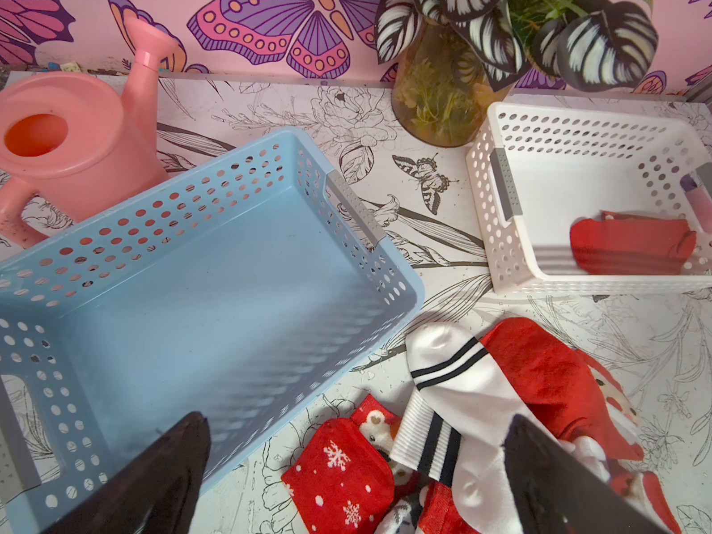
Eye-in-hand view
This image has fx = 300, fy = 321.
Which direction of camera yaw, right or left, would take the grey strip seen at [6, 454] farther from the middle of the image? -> right
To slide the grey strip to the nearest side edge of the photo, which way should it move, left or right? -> left
